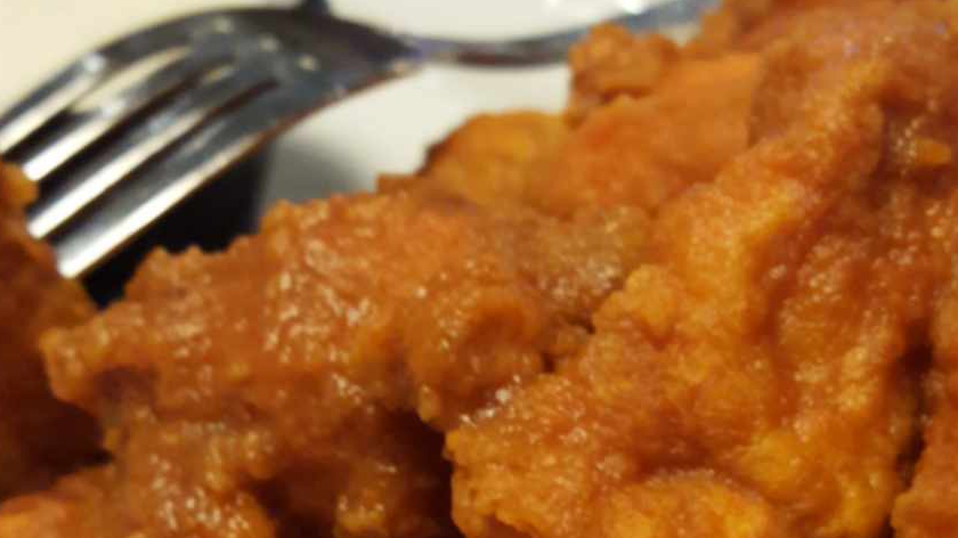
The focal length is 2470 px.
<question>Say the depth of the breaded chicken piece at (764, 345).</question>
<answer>270 millimetres</answer>
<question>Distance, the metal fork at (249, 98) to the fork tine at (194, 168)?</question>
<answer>16 millimetres</answer>
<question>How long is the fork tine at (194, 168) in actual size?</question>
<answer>55 millimetres</answer>
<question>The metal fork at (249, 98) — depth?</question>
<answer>360 millimetres</answer>
